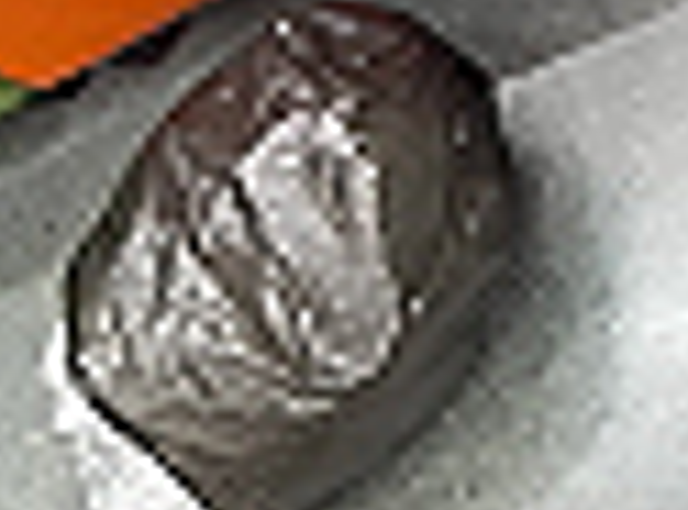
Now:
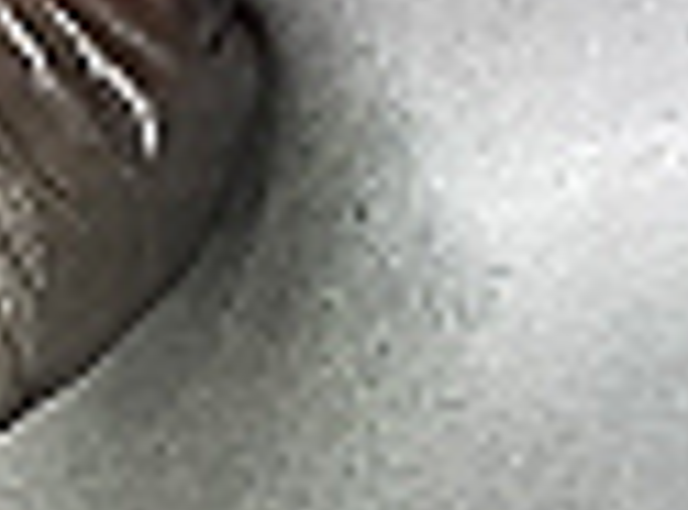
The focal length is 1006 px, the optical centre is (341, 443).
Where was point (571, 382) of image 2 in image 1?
out of view
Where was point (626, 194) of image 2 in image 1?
out of view
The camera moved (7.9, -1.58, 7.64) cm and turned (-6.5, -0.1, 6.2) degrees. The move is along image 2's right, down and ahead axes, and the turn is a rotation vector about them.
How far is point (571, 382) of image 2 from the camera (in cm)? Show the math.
In image 1: out of view, so can't triangulate
Depth ≈ 58.5 cm
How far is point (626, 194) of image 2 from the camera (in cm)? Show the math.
In image 1: out of view, so can't triangulate
Depth ≈ 56.4 cm
